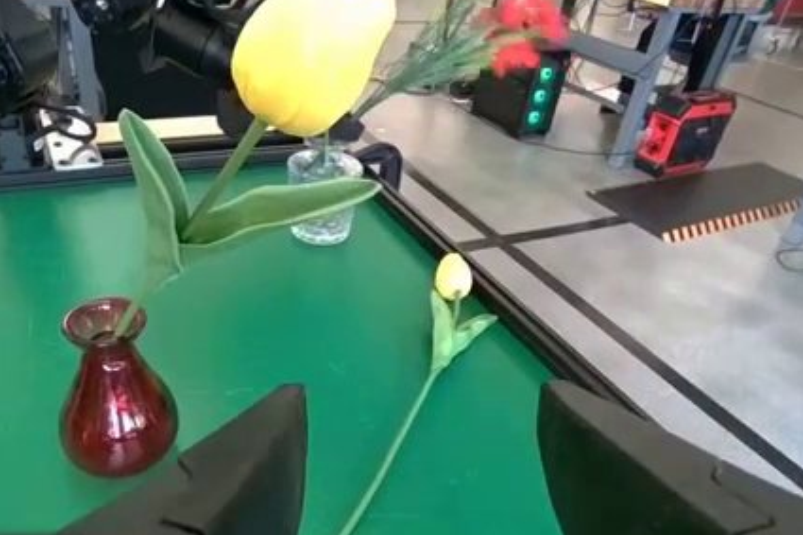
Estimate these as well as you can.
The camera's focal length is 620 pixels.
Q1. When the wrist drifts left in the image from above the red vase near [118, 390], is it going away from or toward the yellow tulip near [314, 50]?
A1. Away from.

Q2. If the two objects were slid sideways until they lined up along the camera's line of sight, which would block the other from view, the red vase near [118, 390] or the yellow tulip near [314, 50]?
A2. The yellow tulip.

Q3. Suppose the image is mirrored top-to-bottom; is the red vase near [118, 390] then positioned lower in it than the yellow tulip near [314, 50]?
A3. No.

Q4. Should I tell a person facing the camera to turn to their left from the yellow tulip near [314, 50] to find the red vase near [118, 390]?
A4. No.

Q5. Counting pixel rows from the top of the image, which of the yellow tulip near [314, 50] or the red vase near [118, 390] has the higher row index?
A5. The red vase.

